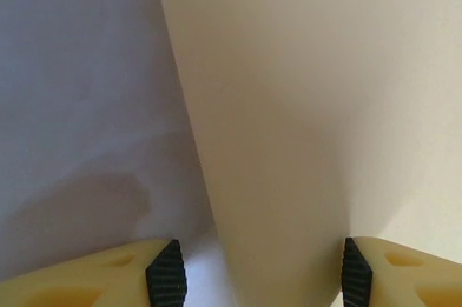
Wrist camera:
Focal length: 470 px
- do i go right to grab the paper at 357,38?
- yep
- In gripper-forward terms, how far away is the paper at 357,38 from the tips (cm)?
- about 2.5 centimetres
